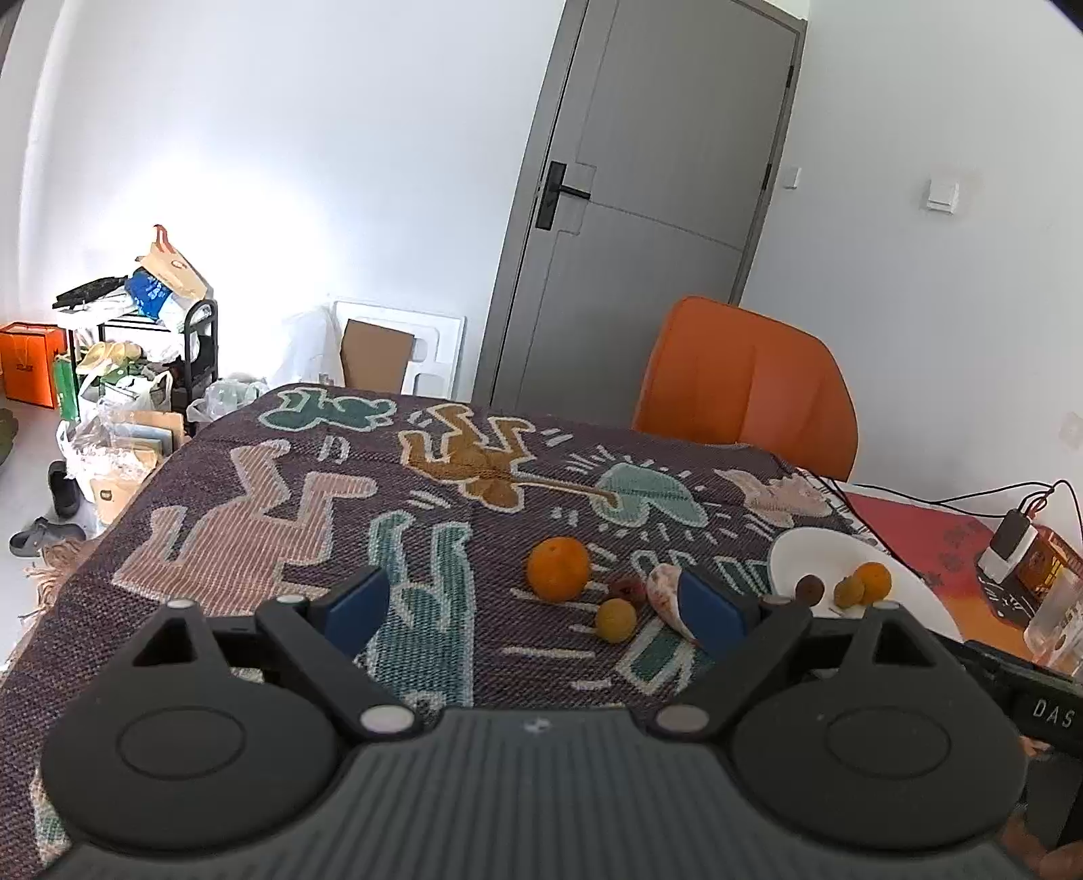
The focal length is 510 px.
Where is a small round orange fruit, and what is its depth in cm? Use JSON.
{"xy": [558, 566], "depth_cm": 30.3}
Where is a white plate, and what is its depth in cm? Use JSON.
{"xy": [829, 554], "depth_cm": 39.0}
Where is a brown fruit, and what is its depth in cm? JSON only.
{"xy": [847, 591], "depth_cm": 35.0}
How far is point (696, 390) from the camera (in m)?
0.81
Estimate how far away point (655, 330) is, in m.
1.76
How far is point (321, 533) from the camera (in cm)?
31.2
